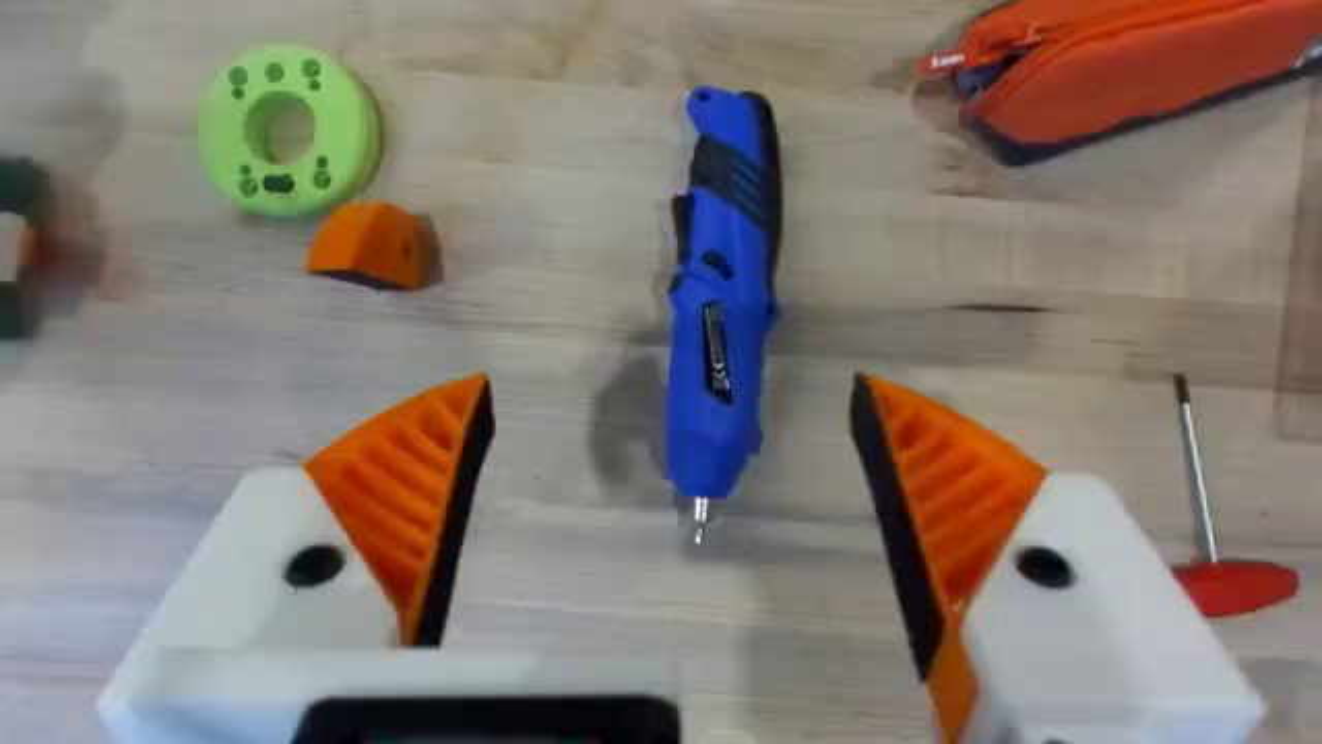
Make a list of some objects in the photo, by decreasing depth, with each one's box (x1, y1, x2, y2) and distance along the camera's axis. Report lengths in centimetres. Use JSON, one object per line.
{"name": "dark green object", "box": [0, 157, 52, 339], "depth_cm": 40.6}
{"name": "red handle screwdriver", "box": [1173, 374, 1299, 618], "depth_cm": 38.7}
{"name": "green plastic ring", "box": [198, 45, 382, 217], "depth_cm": 38.5}
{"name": "blue electric screwdriver", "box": [667, 87, 783, 544], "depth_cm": 36.5}
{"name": "orange plastic block", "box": [306, 203, 436, 289], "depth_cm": 33.5}
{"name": "orange zipper pouch", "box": [921, 0, 1322, 165], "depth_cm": 33.0}

